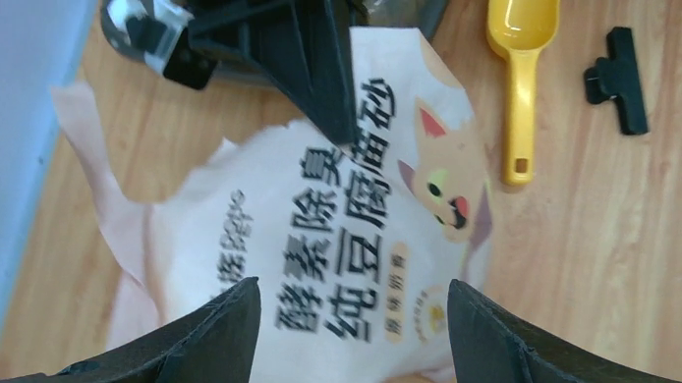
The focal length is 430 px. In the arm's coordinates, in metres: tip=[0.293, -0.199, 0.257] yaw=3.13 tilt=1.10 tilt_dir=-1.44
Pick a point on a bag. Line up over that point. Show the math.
Bag: pixel (357, 225)
Spot straight below the gripper: (396, 301)
Error right in the image: about -0.019 m
Error up in the image: about 0.041 m
Image right, in the arm's axes = (cos(yaw), sin(yaw)) = (cos(3.13), sin(3.13)) = (-1.000, 0.012)
Image up, in the arm's axes = (-sin(yaw), cos(yaw)) = (-0.012, -1.000)
Move = error right * image right + error up * image up = -0.019 * (-1.000, 0.012) + 0.041 * (-0.012, -1.000) = (0.019, -0.041) m
Target = tip + move = (0.293, -0.199) + (0.019, -0.041) = (0.312, -0.240) m
Length of the move = sqrt(0.019^2 + (-0.041)^2) = 0.045 m
Lined up before moving (within 0.02 m)? 0.045 >= 0.02, so no
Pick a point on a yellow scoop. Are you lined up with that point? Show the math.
Yellow scoop: pixel (522, 22)
Spot straight below the gripper: (396, 301)
Error right in the image: about 0.093 m
Error up in the image: about 0.249 m
Image right, in the arm's axes = (cos(yaw), sin(yaw)) = (cos(3.13), sin(3.13)) = (-1.000, 0.012)
Image up, in the arm's axes = (-sin(yaw), cos(yaw)) = (-0.012, -1.000)
Move = error right * image right + error up * image up = 0.093 * (-1.000, 0.012) + 0.249 * (-0.012, -1.000) = (-0.096, -0.248) m
Target = tip + move = (0.293, -0.199) + (-0.096, -0.248) = (0.197, -0.447) m
Length of the move = sqrt((-0.096)^2 + (-0.248)^2) = 0.266 m
Lined up (within 0.02 m)? 0.266 >= 0.02, so no
